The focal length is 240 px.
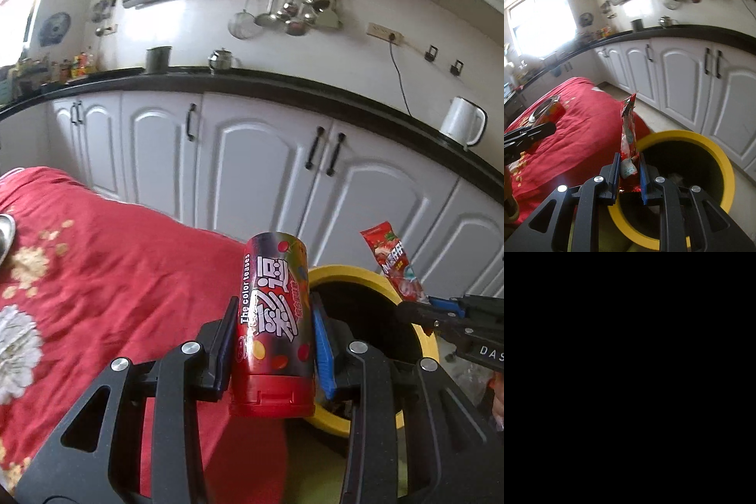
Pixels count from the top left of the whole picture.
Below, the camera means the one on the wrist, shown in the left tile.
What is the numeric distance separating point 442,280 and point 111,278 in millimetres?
937

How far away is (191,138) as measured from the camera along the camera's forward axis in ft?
2.297

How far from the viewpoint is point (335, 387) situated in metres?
0.065

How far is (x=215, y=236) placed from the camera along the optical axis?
31.3 cm

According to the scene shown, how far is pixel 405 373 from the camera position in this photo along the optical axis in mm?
64

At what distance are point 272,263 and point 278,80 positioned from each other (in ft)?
3.785

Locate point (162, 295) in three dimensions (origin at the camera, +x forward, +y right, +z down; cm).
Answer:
(22.2, -8.9, 4.3)

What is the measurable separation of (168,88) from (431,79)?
3.605 ft

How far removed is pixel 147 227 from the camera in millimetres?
287

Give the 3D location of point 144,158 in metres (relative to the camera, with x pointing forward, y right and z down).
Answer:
(0.822, -0.429, -0.363)

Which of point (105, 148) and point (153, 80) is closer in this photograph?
point (153, 80)

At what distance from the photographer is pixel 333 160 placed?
0.576m

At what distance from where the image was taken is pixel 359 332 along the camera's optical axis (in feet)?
1.358

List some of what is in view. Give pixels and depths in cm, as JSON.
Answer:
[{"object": "red snack wrapper", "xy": [396, 264], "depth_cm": 16.8}, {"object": "red candy canister", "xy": [275, 326], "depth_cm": 9.1}, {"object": "red flowered tablecloth", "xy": [97, 272], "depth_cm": 22.5}, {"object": "yellow-rimmed bin", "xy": [357, 273], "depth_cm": 37.1}]

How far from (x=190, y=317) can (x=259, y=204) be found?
0.603 m

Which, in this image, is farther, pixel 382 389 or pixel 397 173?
pixel 397 173

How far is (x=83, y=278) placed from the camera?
0.703ft
